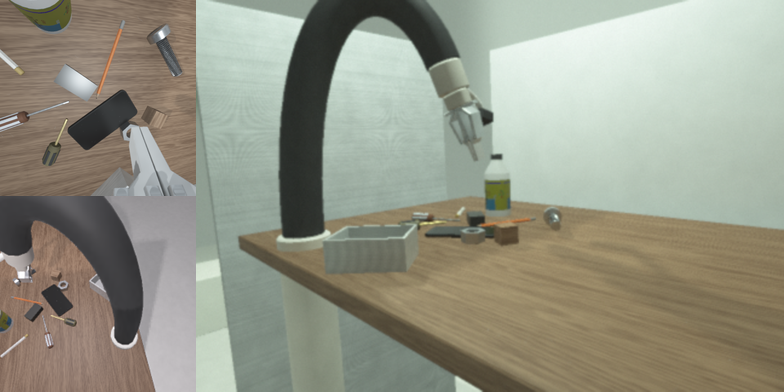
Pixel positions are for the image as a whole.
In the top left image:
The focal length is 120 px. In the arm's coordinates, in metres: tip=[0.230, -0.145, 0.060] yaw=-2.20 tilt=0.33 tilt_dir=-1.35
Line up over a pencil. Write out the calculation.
Pencil: pixel (110, 57)
Going straight down, the gripper lands at: (102, 95)
Offset right in the image ≈ 0.016 m
Offset up in the image ≈ 0.071 m
Image right, in the arm's axes = (cos(yaw), sin(yaw)) = (cos(-2.20), sin(-2.20)) = (-0.589, -0.808)
Image up, in the arm's axes = (-sin(yaw), cos(yaw)) = (0.808, -0.589)
Move = offset right × image right + offset up × image up = 0.016 × (-0.589, -0.808) + 0.071 × (0.808, -0.589) = (0.048, -0.055) m
Goal = tip + move = (0.230, -0.145) + (0.048, -0.055) = (0.278, -0.200) m
Distance to move = √(0.048² + (-0.055)²) = 0.073 m
Lined up to begin with (within 0.02 m)? 0.073 ≥ 0.02, so no
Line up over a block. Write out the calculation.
Block: pixel (75, 82)
Going straight down, the gripper lands at: (102, 95)
Offset right in the image ≈ -0.047 m
Offset up in the image ≈ 0.031 m
Image right, in the arm's axes = (cos(yaw), sin(yaw)) = (cos(-2.20), sin(-2.20)) = (-0.589, -0.808)
Image up, in the arm's axes = (-sin(yaw), cos(yaw)) = (0.808, -0.589)
Move = offset right × image right + offset up × image up = -0.047 × (-0.589, -0.808) + 0.031 × (0.808, -0.589) = (0.053, 0.020) m
Goal = tip + move = (0.230, -0.145) + (0.053, 0.020) = (0.283, -0.125) m
Distance to move = √(0.053² + 0.020²) = 0.057 m
Lined up to begin with (within 0.02 m)? 0.057 ≥ 0.02, so no
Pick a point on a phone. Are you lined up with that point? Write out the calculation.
Phone: pixel (103, 120)
Going straight down, the gripper lands at: (102, 95)
Offset right in the image ≈ -0.002 m
Offset up in the image ≈ -0.051 m
Image right, in the arm's axes = (cos(yaw), sin(yaw)) = (cos(-2.20), sin(-2.20)) = (-0.589, -0.808)
Image up, in the arm's axes = (-sin(yaw), cos(yaw)) = (0.808, -0.589)
Move = offset right × image right + offset up × image up = -0.002 × (-0.589, -0.808) + (-0.051) × (0.808, -0.589) = (-0.040, 0.032) m
Goal = tip + move = (0.230, -0.145) + (-0.040, 0.032) = (0.190, -0.113) m
Distance to move = √((-0.040)² + 0.032²) = 0.051 m
Lined up (within 0.02 m)? 0.051 ≥ 0.02, so no
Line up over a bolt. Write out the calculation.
Bolt: pixel (165, 48)
Going straight down, the gripper lands at: (102, 95)
Offset right in the image ≈ 0.114 m
Offset up in the image ≈ 0.086 m
Image right, in the arm's axes = (cos(yaw), sin(yaw)) = (cos(-2.20), sin(-2.20)) = (-0.589, -0.808)
Image up, in the arm's axes = (-sin(yaw), cos(yaw)) = (0.808, -0.589)
Move = offset right × image right + offset up × image up = 0.114 × (-0.589, -0.808) + 0.086 × (0.808, -0.589) = (0.002, -0.143) m
Goal = tip + move = (0.230, -0.145) + (0.002, -0.143) = (0.232, -0.288) m
Distance to move = √(0.002² + (-0.143)²) = 0.143 m
Lined up to begin with (within 0.02 m)? 0.143 ≥ 0.02, so no
